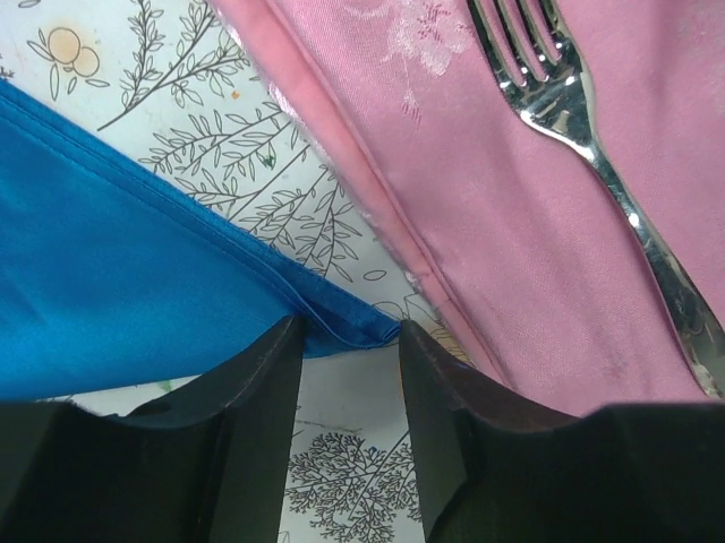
- left or right of the jaws: the fork
= right
- The fork is how far from the camera, in centimetres? Digits only.
= 12.6
- How far forward until the jaws are level with the napkin at x=510, y=234, in centimetres? Digits only.
= 1.4
- Should the end effector go left or right so it's aligned with the napkin at x=510, y=234?
= right
